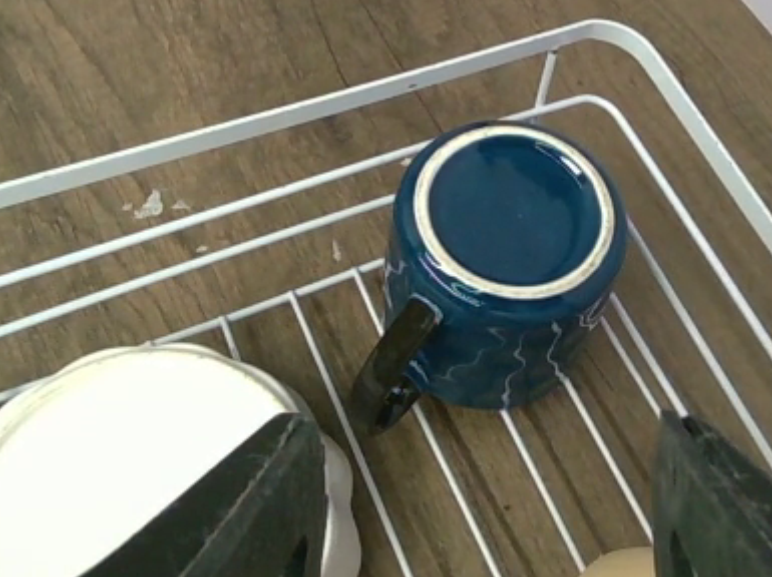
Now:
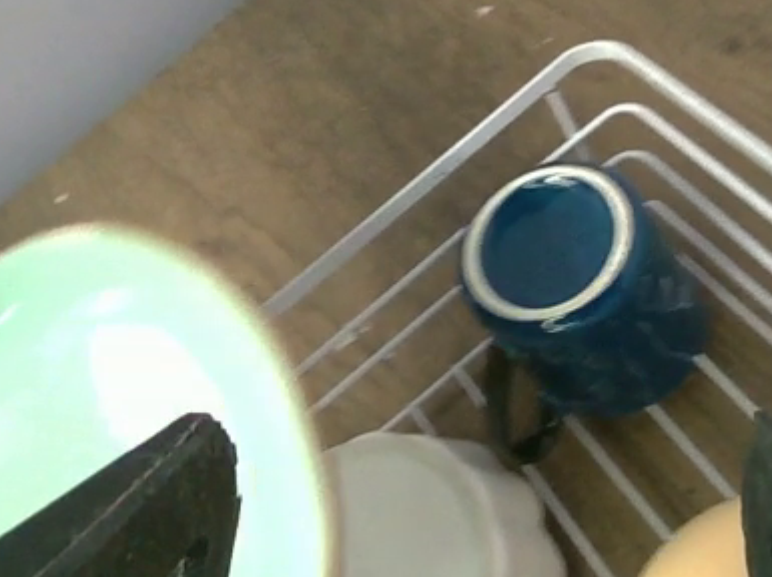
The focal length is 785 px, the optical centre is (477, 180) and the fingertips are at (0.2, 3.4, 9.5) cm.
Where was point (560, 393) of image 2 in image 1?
[430, 366]
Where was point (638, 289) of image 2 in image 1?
[587, 301]
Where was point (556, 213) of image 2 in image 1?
[532, 185]
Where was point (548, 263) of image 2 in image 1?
[505, 234]
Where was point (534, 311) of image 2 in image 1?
[476, 279]
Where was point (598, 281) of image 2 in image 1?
[563, 278]
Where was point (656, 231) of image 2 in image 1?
[622, 247]
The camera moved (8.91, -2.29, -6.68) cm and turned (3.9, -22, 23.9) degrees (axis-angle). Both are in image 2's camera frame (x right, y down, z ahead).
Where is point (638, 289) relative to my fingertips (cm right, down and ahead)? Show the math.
In image 1: (587, 301)
Lens distortion: small
Without the rotation = (587, 301) rotated by (-3.9, 22, -23.9) degrees = (986, 244)
Shift in x = 986 - 638 = 348 px
Pixels from centre = 986 - 477 = 509 px
Depth = (focal length × move right - pixels from centre × move ahead) / shift = (785 × 8.91 - 509 × (-6.68)) / 348 = (6994.35 - (-3400.12)) / 348 = 10394.47 / 348 = 29.9 cm
Right of the camera = (x - centre x) × depth / focal length = (638 - 477) × 29.9 / 785 = 6.1 cm
Down from the camera = (y - centre y) × depth / focal length = (289 - 180) × 29.9 / 785 = 4.2 cm
From the fingertips = (right, down, depth) - fingertips = (6.1, 4.2, 29.9) - (0.2, 3.4, 9.5) = (5.9, 0.8, 20.4) cm
Between the fingers? no
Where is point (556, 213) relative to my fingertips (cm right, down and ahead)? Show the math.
In image 1: (532, 185)
Lens distortion: small
Without the rotation = (532, 185) rotated by (-3.9, 22, -23.9) degrees = (859, 148)
Shift in x = 859 - 556 = 303 px
Pixels from centre = 859 - 477 = 382 px
Depth = (focal length × move right - pixels from centre × move ahead) / shift = (785 × 8.91 - 382 × (-6.68)) / 303 = (6994.35 - (-2551.76)) / 303 = 9546.11 / 303 = 31.5 cm
Right of the camera = (x - centre x) × depth / focal length = (556 - 477) × 31.5 / 785 = 3.2 cm
Down from the camera = (y - centre y) × depth / focal length = (213 - 180) × 31.5 / 785 = 1.3 cm
From the fingertips = (right, down, depth) - fingertips = (3.2, 1.3, 31.5) - (0.2, 3.4, 9.5) = (3.0, -2.1, 22.0) cm
Between the fingers? no
